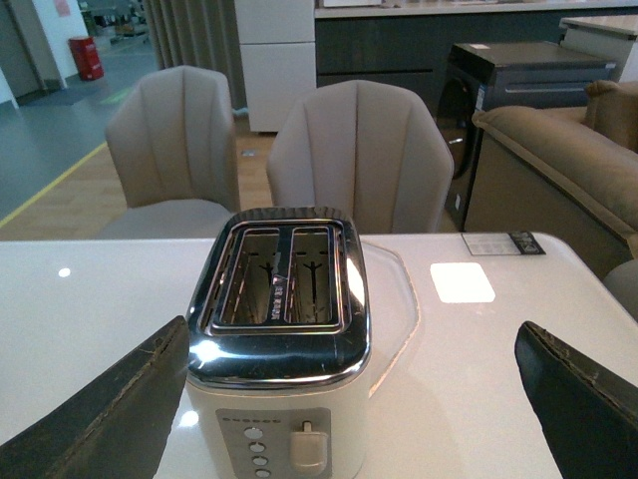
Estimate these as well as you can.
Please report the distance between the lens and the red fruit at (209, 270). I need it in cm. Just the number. Red fruit not found
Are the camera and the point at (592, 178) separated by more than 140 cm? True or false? False
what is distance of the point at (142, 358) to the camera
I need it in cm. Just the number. 8.1
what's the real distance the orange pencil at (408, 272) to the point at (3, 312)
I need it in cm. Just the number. Not found
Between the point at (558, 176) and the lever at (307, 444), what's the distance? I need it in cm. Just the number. 125.5
